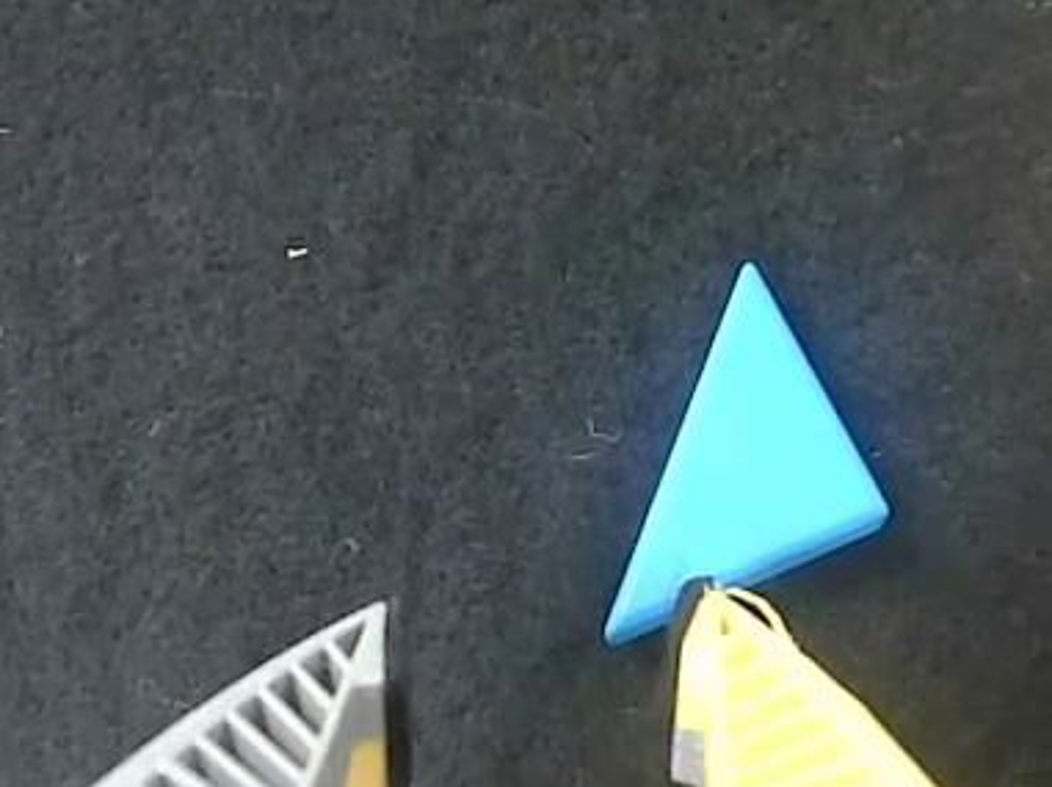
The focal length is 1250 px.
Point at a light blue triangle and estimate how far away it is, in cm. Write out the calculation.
Location: (744, 476)
Opposite edges: (672, 449), (878, 527)
Size in the image = √((878 - 672)² + (527 - 449)²) = 220 px
True size ≈ 2.4 cm
Depth = focal length × true size / size in the image = 1250 × 2.4 / 220 = 13.6 cm
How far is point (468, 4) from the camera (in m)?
0.171
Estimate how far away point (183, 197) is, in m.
0.175
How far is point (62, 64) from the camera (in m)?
0.186
